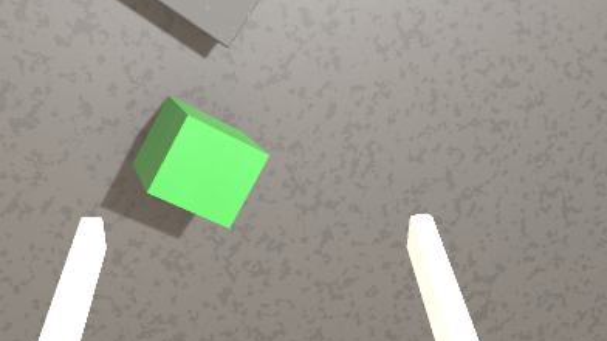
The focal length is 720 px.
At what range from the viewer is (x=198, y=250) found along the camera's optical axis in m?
0.455

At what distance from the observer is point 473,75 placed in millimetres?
490

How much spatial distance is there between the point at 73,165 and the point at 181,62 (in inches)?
3.41

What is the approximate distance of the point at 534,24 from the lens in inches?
19.52

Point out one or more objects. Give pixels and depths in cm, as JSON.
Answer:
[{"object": "block", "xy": [198, 163], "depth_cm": 38.2}]

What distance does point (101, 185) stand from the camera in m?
0.419

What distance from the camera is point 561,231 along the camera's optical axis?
558mm

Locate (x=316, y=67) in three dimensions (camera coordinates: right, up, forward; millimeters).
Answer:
(8, 64, 447)

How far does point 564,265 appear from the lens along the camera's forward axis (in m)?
0.569

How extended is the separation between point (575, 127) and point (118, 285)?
336 mm

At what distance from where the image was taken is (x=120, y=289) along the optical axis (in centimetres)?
44.3

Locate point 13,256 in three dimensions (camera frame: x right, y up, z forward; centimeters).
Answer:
(-17.0, -5.1, 41.2)

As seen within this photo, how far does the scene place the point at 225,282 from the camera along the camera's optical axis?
18.45 inches
